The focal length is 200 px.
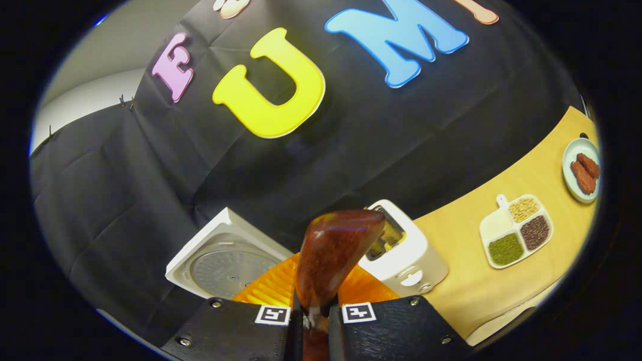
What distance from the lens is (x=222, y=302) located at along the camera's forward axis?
0.209ft

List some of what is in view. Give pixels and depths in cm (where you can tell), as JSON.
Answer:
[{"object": "white toaster", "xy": [401, 247], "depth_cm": 26.8}, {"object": "wooden table", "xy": [466, 277]}, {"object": "spoon", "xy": [336, 253], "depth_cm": 6.5}]

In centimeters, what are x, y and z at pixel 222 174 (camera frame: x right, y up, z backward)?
(-35.7, 2.2, -63.7)

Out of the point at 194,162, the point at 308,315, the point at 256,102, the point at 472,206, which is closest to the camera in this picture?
the point at 308,315

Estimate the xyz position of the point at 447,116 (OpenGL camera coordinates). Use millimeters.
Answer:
(335, 188, -401)

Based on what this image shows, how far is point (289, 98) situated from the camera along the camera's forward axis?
1.557 ft

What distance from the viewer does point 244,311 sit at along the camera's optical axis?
0.060 metres

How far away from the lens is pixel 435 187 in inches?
19.50

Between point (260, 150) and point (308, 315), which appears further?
point (260, 150)

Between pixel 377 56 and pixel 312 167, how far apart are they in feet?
1.307

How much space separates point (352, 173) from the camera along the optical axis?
0.539 meters

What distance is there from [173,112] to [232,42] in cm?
41.6

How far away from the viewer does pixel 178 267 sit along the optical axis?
0.712 feet

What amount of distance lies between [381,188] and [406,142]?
0.165 m

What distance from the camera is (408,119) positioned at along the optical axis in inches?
17.12

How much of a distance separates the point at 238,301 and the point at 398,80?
533 millimetres

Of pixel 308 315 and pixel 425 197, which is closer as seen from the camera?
pixel 308 315

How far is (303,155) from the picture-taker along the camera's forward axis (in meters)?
0.544
